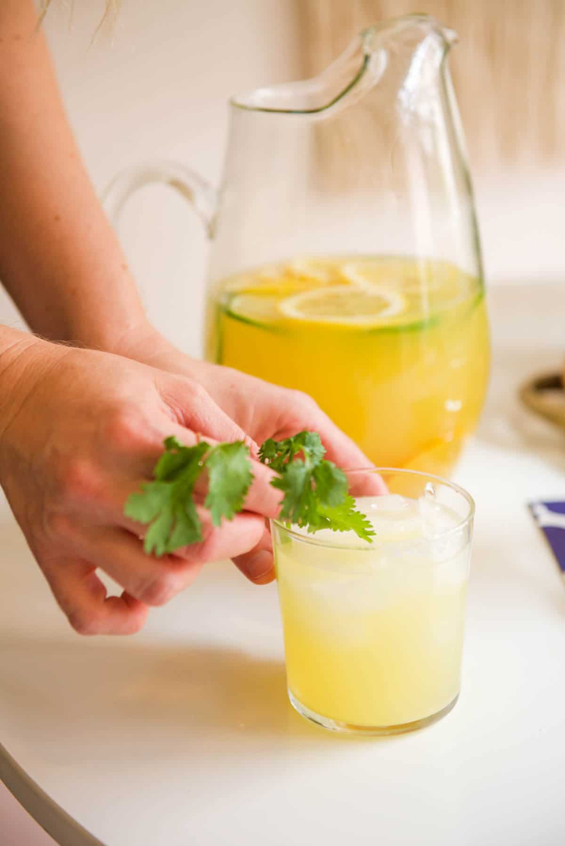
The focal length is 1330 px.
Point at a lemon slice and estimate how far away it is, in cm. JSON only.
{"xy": [411, 278], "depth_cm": 72.3}
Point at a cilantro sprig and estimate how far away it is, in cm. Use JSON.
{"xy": [232, 489], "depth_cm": 51.5}
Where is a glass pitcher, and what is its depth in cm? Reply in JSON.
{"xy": [350, 244], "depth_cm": 75.4}
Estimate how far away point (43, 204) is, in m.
0.711
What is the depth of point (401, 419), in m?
0.717
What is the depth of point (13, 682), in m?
0.609
